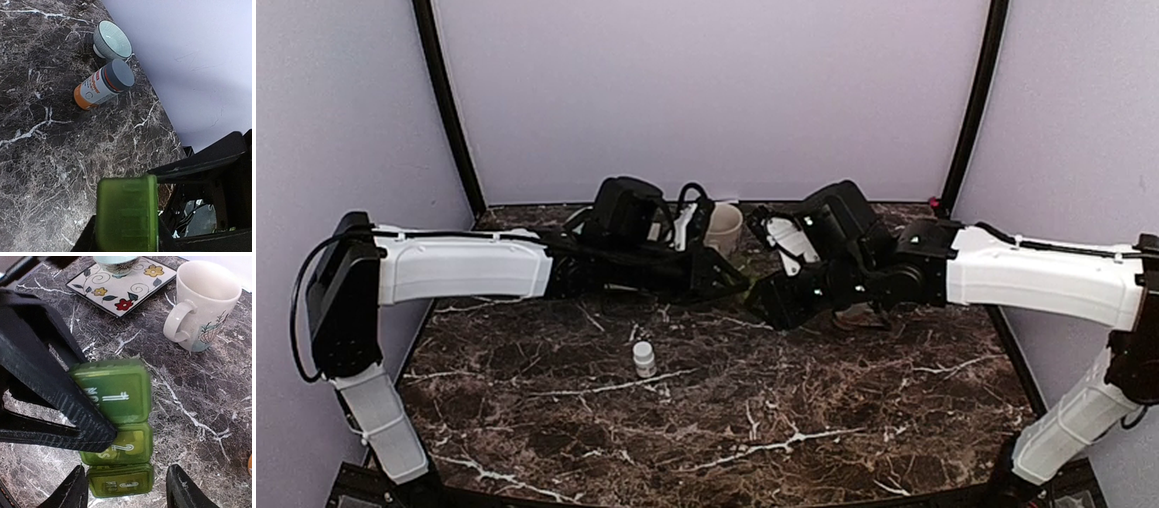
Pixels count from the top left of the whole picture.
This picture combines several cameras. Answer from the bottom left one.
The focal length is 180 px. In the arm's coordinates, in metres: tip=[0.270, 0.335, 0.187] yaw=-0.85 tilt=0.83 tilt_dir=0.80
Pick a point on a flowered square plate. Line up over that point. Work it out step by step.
Flowered square plate: at (122, 285)
Where the gripper would land: (128, 473)
Error right in the image ~ -0.026 m
Error up in the image ~ 0.367 m
Image right, in the arm's axes = (cos(yaw), sin(yaw)) = (cos(-0.85), sin(-0.85)) = (0.660, -0.751)
Image up, in the arm's axes = (-sin(yaw), cos(yaw)) = (0.751, 0.660)
Move = error right * image right + error up * image up = -0.026 * (0.660, -0.751) + 0.367 * (0.751, 0.660) = (0.258, 0.262) m
New position = tip + move = (0.270, 0.335) + (0.258, 0.262) = (0.528, 0.597) m
Length of the move = sqrt(0.258**2 + 0.262**2) = 0.368 m
Already lined up (within 0.02 m)? 0.368 >= 0.02, so no
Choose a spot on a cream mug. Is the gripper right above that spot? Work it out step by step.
Cream mug: at (203, 303)
Where the gripper would land: (128, 473)
Error right in the image ~ 0.089 m
Error up in the image ~ 0.172 m
Image right, in the arm's axes = (cos(yaw), sin(yaw)) = (cos(-0.85), sin(-0.85)) = (0.660, -0.751)
Image up, in the arm's axes = (-sin(yaw), cos(yaw)) = (0.751, 0.660)
Move = error right * image right + error up * image up = 0.089 * (0.660, -0.751) + 0.172 * (0.751, 0.660) = (0.188, 0.047) m
New position = tip + move = (0.270, 0.335) + (0.188, 0.047) = (0.458, 0.382) m
Length of the move = sqrt(0.188**2 + 0.047**2) = 0.194 m
Lined up (within 0.02 m)? 0.194 >= 0.02, so no
